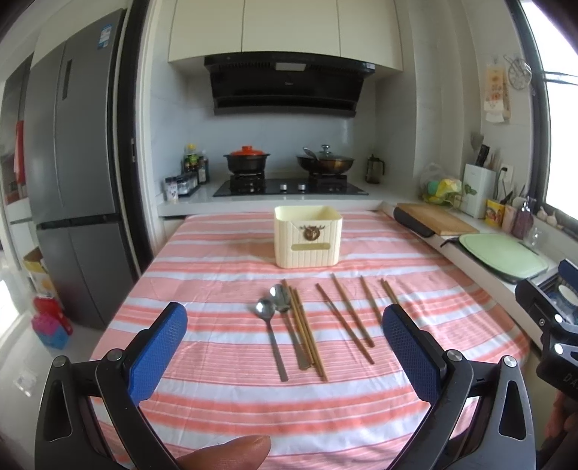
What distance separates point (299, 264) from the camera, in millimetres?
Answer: 567 millimetres
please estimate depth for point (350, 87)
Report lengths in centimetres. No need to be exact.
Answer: 114 centimetres
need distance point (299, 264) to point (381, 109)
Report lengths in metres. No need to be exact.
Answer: 1.30 metres
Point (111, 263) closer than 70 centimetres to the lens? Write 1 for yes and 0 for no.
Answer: 0
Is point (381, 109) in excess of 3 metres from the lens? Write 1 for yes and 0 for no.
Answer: 0
